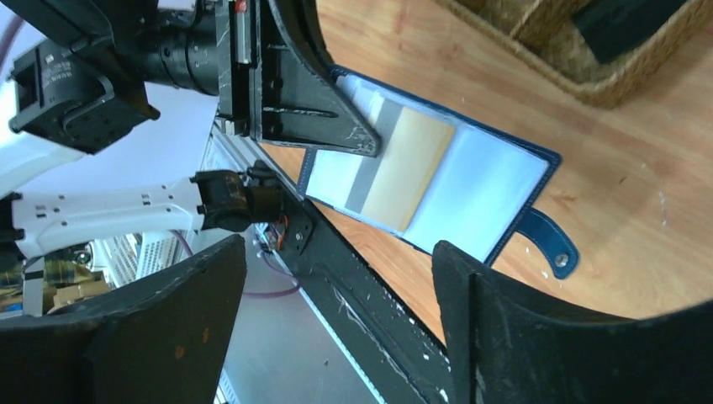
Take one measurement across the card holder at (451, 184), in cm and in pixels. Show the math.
Physical size ≈ 9.5 cm
Edges: (422, 250), (473, 120)
Apparent size = √((473 − 422)² + (250 − 120)²) = 140 px
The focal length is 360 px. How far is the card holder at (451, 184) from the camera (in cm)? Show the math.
Distance from the camera = focal length × physical size / apparent size = 360 × 9.5 / 140 = 24.4 cm
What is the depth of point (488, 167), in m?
0.223
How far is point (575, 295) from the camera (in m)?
0.314
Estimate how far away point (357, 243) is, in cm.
50.0
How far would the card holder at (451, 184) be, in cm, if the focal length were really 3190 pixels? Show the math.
Distance from the camera = focal length × physical size / apparent size = 3190 × 9.5 / 140 = 216.5 cm
